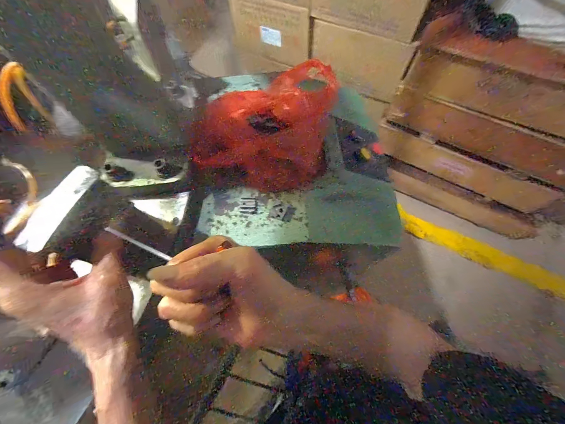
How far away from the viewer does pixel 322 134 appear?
1.409ft

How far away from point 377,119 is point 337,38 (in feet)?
1.510

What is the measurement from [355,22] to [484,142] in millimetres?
755

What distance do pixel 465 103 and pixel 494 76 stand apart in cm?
13.9

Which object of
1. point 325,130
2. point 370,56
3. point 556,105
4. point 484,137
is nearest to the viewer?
point 325,130

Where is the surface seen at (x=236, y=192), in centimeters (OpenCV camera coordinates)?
(-7.2, -3.1, 39.3)

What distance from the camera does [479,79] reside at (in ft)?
3.342

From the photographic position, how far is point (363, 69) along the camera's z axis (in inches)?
48.72

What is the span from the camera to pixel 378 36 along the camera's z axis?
1090 mm

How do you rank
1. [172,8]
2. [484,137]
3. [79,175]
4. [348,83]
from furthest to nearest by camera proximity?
[172,8]
[348,83]
[484,137]
[79,175]

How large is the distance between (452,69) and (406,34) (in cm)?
25.6

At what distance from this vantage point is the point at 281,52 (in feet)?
4.528

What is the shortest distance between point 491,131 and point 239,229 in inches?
46.42

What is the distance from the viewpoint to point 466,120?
1121 millimetres

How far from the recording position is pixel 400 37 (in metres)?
1.042

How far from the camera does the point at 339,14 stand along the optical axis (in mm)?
1102

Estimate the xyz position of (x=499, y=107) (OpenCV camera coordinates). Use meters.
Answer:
(0.853, -0.413, 0.994)

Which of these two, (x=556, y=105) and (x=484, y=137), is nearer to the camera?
(x=556, y=105)

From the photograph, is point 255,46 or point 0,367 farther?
point 255,46

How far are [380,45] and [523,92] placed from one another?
57.0cm

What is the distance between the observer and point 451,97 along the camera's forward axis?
114.1 cm

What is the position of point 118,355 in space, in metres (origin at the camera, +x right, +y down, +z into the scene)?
(-0.153, 0.134, 0.235)

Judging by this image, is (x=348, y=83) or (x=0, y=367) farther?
(x=348, y=83)
